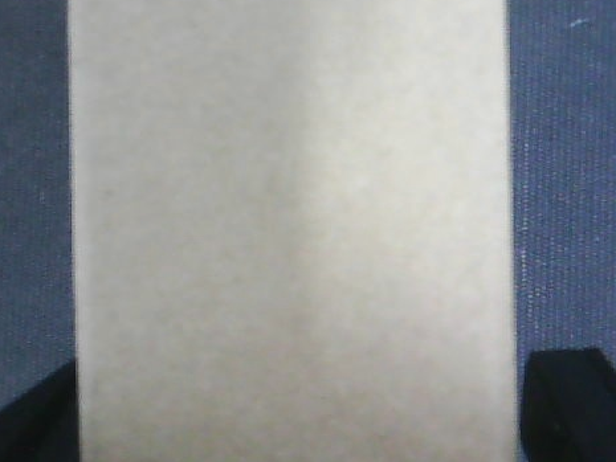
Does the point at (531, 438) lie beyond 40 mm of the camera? yes
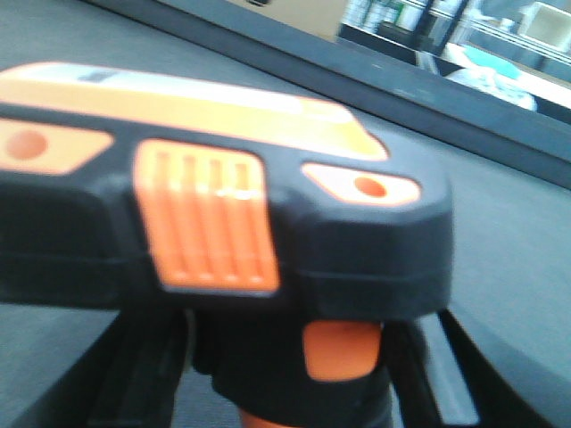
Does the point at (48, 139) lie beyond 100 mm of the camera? no
